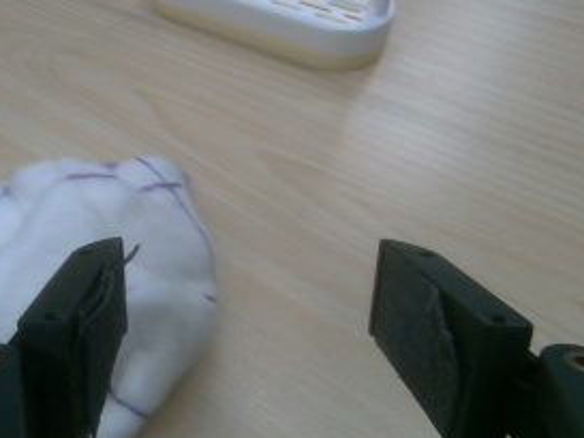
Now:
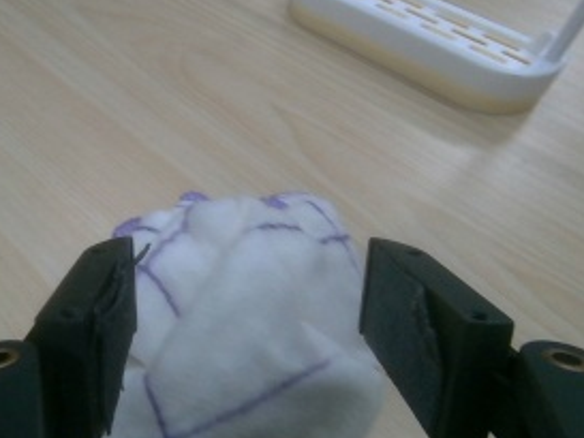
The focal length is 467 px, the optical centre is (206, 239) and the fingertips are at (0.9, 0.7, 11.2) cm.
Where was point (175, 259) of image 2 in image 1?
out of view
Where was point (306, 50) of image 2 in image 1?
[170, 37]
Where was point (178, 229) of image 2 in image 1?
out of view
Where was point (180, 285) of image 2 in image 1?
out of view
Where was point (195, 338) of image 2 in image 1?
[1, 280]
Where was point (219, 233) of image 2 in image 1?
[30, 189]
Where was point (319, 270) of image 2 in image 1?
[135, 212]
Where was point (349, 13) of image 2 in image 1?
out of view
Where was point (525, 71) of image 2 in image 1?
[359, 27]
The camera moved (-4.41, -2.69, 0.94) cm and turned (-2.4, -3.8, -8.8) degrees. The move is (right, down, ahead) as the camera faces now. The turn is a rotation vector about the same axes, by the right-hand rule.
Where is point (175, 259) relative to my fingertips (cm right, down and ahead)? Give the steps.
Match in image 1: out of view, so can't triangulate
Depth by eye ≈ 13.0 cm
Right of the camera = (x - centre x) · depth / focal length = (175 - 206) · 13.0 / 467 = -0.9 cm
Down from the camera = (y - centre y) · depth / focal length = (259 - 239) · 13.0 / 467 = 0.6 cm
From the fingertips = (right, down, depth) - fingertips = (-0.9, 0.6, 13.0) - (0.9, 0.7, 11.2) = (-1.8, -0.1, 1.8) cm
Between the fingers? no
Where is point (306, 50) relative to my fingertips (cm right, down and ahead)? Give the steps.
Match in image 1: (170, 37)
Lens distortion: small
Corrected for the turn = (170, 37) rotated by (2.4, 3.8, 8.8) degrees = (234, 13)
Disparity in x = 234 - 306 = -72 px
Pixels from centre = 234 - 206 = 28 px
Depth = (focal length · move right - pixels from centre · move ahead) / disparity = (467 · (-4.41) - 28 · 0.94) / (-72) = (-2059.47 - 26.32) / (-72) = -2085.79 / (-72) = 29.0 cm
Right of the camera = (x - centre x) · depth / focal length = (306 - 206) · 29.0 / 467 = 6.2 cm
Down from the camera = (y - centre y) · depth / focal length = (50 - 239) · 29.0 / 467 = -11.7 cm
From the fingertips = (right, down, depth) - fingertips = (6.2, -11.7, 29.0) - (0.9, 0.7, 11.2) = (5.3, -12.4, 17.8) cm
Between the fingers? no
